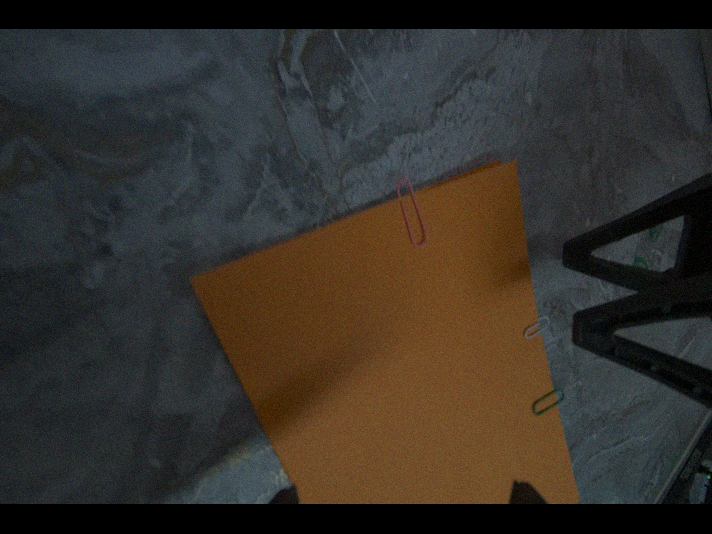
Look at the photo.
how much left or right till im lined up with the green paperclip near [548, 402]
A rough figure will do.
With respect to the gripper tips, the lateral displacement of the green paperclip near [548, 402] is 9 cm right.
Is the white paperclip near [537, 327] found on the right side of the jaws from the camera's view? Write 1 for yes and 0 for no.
1
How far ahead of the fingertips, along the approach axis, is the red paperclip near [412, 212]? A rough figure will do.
The axial distance from the jaws to the red paperclip near [412, 212] is 9 cm.
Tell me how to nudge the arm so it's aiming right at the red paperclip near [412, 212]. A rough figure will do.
The planar move that aligns the end effector with the red paperclip near [412, 212] is 0 cm right and 6 cm up.
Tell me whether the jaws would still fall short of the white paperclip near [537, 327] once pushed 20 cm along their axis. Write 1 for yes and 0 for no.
0
